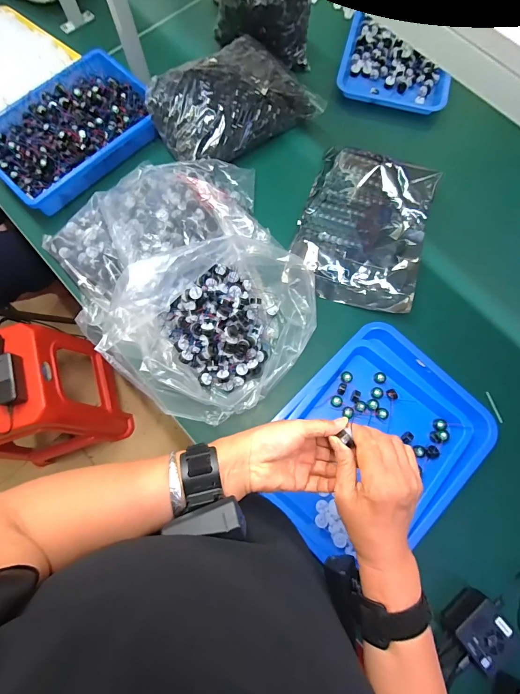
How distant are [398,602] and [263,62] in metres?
0.962

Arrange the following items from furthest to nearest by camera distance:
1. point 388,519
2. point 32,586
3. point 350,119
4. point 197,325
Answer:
point 350,119
point 197,325
point 388,519
point 32,586

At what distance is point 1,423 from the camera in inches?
34.67

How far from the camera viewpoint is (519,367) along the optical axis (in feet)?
2.318

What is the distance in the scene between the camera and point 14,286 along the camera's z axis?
113.2 centimetres

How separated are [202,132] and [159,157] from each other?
0.526ft

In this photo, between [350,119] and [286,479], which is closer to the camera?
[286,479]

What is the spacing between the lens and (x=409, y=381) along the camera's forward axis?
2.046ft

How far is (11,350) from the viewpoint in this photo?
90.1cm

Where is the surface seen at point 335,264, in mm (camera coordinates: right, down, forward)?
(153, -168, 682)

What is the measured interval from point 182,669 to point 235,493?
15.2 centimetres

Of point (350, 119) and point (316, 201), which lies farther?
point (350, 119)

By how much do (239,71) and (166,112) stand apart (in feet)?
0.584

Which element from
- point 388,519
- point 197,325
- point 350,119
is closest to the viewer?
point 388,519

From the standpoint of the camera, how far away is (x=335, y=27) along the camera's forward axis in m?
0.860

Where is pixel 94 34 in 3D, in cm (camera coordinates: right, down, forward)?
(-46.4, -87.8, 94.1)

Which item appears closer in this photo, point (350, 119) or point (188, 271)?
point (188, 271)

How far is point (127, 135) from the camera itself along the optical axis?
0.727 m

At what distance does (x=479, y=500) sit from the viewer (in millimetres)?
675

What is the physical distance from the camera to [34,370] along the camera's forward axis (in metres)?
0.902

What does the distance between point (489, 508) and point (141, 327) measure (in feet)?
2.440

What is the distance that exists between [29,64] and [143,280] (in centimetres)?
79.6

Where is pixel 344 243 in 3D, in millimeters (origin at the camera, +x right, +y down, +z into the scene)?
(178, -218, 705)
